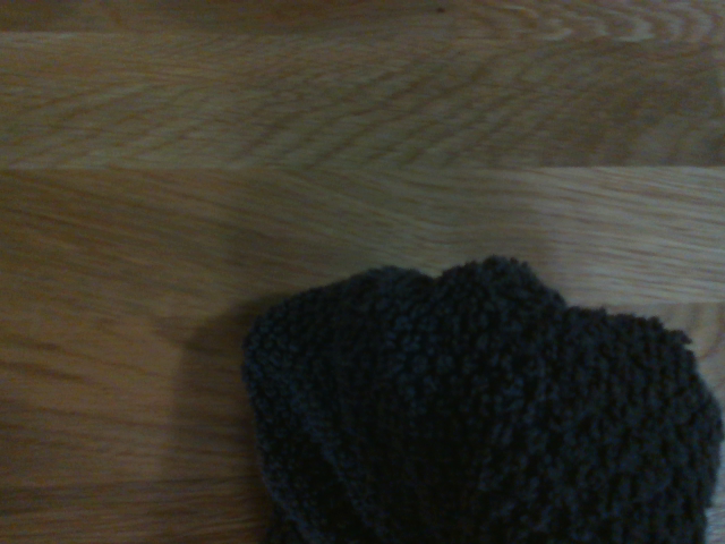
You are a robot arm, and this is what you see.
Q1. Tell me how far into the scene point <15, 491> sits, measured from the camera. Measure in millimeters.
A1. ~193 millimeters

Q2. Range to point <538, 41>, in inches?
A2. ~9.5 inches

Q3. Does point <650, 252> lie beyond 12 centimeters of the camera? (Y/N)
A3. Y

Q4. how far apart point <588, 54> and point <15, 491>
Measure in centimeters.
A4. ~22.8 centimeters

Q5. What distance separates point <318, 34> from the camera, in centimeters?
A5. ~23.2 centimeters

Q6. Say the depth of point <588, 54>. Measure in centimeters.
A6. ~24.2 centimeters

